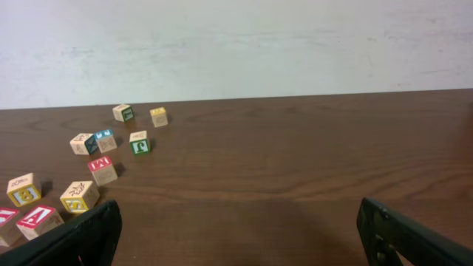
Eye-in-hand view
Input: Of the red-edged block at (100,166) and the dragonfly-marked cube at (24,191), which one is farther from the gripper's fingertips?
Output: The dragonfly-marked cube
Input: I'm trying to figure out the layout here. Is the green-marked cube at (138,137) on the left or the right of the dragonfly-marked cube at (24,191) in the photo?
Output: Right
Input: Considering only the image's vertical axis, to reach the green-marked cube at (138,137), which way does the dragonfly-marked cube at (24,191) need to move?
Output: Up
